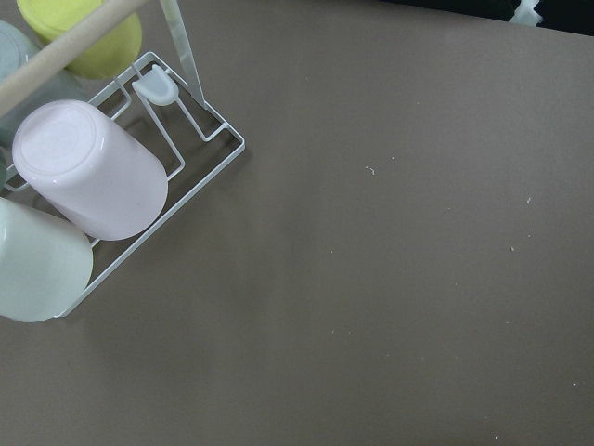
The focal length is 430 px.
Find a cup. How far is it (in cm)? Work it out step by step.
Location: (99, 177)
Edges: (27, 118), (152, 220)
Size in the image = √((152 - 27)² + (220 - 118)²) = 161 px
True size ≈ 9.9 cm
Depth = focal length · true size / size in the image = 430 · 9.9 / 161 = 26.4 cm
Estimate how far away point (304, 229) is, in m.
0.412
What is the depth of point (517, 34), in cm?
47.5
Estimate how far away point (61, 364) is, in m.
0.369
